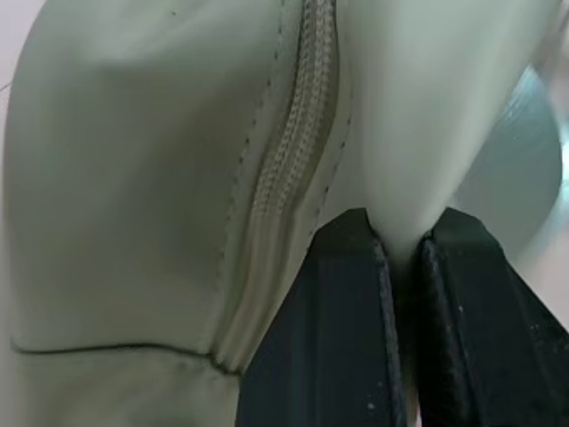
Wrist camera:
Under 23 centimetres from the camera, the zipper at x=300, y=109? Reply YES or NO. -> YES
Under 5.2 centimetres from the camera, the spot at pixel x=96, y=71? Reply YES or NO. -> NO
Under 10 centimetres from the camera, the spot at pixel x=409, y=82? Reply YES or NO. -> YES
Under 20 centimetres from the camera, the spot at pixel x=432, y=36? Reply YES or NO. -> YES
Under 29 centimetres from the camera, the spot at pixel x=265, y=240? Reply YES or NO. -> YES
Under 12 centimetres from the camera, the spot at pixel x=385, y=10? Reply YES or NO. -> YES
